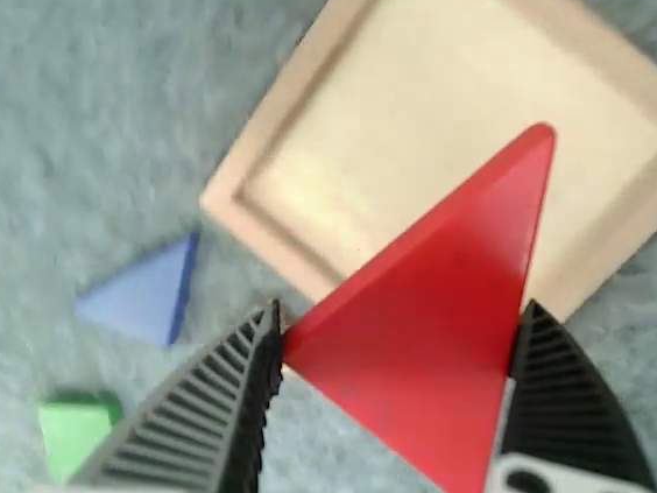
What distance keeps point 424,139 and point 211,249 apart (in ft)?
0.293

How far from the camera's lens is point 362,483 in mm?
208

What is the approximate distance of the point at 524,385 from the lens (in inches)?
3.83

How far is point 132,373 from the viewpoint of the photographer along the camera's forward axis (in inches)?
8.54

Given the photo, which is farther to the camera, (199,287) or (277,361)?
(199,287)

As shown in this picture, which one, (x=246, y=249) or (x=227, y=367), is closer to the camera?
(x=227, y=367)

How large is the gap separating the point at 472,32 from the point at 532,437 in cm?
10.3

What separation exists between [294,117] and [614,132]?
0.092 meters

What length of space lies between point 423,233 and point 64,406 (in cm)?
18.6

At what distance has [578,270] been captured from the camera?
6.10 inches

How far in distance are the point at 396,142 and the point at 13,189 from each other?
15.4 centimetres

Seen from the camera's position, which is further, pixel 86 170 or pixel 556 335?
pixel 86 170

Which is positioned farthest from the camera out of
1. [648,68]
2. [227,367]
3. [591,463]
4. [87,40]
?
[87,40]

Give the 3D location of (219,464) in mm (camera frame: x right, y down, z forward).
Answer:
(-16, 33, 80)

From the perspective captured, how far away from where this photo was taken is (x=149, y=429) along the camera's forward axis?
8.8 centimetres

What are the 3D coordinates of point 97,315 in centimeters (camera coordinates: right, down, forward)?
(-8.9, 2.6, 20.5)

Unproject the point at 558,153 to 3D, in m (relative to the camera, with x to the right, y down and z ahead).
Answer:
(0.063, -0.026, 0.145)

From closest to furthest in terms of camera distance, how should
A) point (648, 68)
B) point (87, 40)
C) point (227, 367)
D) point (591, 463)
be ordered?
point (591, 463) → point (227, 367) → point (648, 68) → point (87, 40)

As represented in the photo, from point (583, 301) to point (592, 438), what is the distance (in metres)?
0.083

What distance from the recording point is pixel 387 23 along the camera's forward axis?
14.6 cm

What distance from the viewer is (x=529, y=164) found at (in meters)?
0.099

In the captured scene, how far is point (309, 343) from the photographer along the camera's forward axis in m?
0.115

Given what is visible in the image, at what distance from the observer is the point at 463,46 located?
14.2cm
